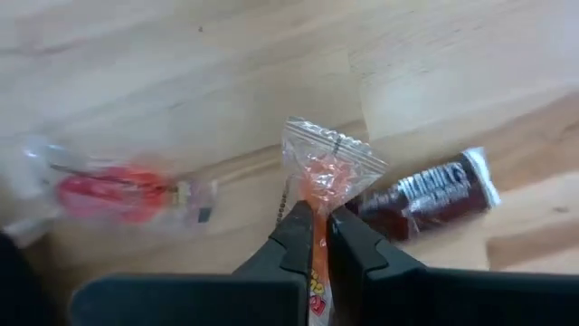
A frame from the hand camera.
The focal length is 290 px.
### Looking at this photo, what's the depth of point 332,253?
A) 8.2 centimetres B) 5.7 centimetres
A) 8.2 centimetres

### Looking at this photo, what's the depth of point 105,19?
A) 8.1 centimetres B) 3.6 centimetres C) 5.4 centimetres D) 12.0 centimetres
D) 12.0 centimetres

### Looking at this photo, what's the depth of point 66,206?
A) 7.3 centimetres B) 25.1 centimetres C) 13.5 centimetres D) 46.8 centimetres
C) 13.5 centimetres

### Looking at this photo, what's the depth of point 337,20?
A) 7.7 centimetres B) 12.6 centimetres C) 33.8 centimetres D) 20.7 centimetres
B) 12.6 centimetres

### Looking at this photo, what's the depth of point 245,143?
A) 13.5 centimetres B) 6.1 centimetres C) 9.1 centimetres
A) 13.5 centimetres

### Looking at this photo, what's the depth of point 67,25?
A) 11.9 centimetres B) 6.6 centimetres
A) 11.9 centimetres

